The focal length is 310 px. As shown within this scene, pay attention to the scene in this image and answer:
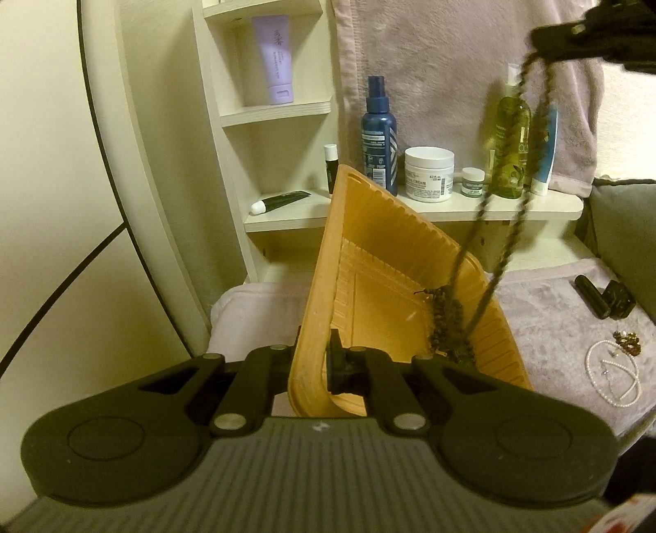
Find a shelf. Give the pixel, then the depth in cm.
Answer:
(550, 207), 32.1 cm

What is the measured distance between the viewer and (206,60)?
0.247 m

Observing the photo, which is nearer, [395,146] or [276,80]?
[276,80]

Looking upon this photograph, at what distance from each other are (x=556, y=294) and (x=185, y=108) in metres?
0.568

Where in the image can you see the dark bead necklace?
(444, 323)

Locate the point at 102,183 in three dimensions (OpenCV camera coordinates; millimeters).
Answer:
(-313, -113, 347)

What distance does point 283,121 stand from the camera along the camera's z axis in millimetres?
371

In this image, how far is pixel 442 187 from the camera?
335 millimetres

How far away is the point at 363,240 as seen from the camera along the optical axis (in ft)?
1.065

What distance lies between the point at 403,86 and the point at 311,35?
0.431 feet

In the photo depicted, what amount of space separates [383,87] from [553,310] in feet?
1.109

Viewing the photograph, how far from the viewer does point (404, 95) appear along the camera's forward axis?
1.073 feet

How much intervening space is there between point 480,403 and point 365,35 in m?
0.379

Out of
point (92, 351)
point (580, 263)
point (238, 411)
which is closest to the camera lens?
point (238, 411)

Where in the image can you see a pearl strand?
(615, 375)

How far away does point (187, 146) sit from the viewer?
0.391 meters

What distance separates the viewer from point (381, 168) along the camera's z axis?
0.339 meters

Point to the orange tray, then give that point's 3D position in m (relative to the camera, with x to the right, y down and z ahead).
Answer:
(369, 229), at (0.052, -0.034, 0.320)

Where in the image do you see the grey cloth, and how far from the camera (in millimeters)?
[545,311], 297 millimeters

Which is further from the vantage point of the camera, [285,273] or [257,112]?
[285,273]

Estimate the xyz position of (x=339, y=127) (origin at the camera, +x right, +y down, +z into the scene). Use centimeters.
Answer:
(2.5, -17.3, 36.9)

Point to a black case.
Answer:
[605,299]

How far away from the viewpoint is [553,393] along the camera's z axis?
0.209m
